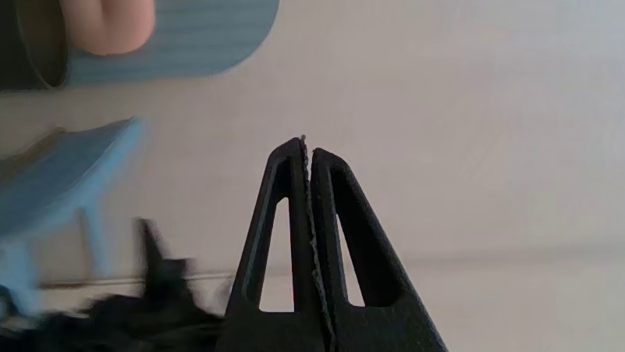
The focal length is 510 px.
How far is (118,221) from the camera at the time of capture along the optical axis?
4.463 ft

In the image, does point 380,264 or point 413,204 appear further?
point 413,204

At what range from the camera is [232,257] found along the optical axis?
1395 millimetres

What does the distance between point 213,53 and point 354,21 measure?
36.0cm

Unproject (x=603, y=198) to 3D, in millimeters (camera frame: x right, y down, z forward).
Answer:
(778, 62, 1455)

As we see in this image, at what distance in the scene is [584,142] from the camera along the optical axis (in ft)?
4.62

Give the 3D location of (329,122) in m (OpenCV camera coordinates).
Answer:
(0.040, -0.139, 1.332)

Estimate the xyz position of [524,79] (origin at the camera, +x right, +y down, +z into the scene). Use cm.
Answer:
(53.1, -24.4, 134.8)

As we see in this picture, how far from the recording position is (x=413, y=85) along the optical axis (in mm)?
1326

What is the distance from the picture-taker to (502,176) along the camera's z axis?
4.626 feet

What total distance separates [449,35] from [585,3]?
13.17 inches

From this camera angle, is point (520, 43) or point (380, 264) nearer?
point (380, 264)

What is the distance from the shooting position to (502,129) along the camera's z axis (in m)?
1.38

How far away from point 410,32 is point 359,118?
244mm

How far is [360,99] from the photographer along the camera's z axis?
132.3 centimetres

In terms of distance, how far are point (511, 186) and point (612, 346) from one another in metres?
0.61

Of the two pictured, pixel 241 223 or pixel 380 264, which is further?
pixel 241 223

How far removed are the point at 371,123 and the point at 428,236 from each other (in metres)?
0.36

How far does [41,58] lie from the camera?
0.29 m

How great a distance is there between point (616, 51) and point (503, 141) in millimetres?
343

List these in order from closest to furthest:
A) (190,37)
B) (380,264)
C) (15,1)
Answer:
(380,264) < (15,1) < (190,37)

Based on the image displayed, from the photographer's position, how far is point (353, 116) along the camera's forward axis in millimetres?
1333

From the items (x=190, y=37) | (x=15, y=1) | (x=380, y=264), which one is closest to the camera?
(x=380, y=264)
